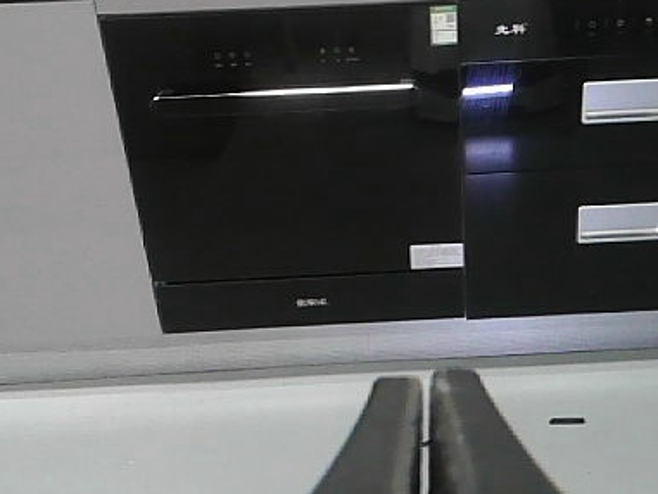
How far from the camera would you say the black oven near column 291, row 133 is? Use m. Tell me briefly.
It's about 1.48 m away.
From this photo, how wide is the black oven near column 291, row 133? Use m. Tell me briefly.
0.57 m
